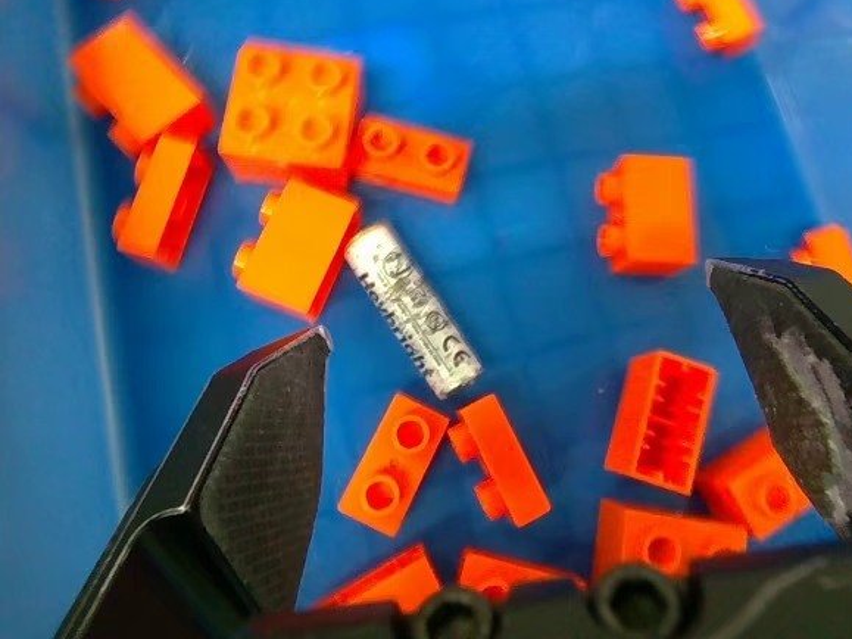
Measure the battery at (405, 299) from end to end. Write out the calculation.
Physical size ≈ 4.6 cm
Opposite edges: (359, 231), (463, 385)
Apparent size = √((463 - 359)² + (385 - 231)²) = 186 px
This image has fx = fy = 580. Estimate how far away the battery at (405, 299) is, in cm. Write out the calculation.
Distance = focal length × physical size / apparent size = 580 × 4.6 / 186 = 14.3 cm
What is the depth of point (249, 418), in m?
0.073
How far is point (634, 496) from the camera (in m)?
0.152
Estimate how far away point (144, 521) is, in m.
0.059
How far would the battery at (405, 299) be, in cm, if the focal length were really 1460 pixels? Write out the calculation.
Distance = focal length × physical size / apparent size = 1460 × 4.6 / 186 = 36.1 cm
